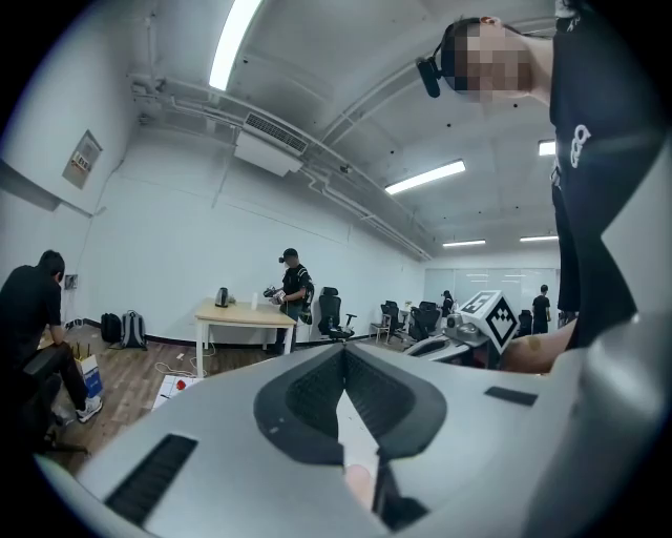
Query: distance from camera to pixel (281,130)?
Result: 1.58 m
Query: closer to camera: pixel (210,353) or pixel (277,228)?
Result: pixel (210,353)
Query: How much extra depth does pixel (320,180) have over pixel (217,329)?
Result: 0.53 m
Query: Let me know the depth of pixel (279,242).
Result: 2.54 m
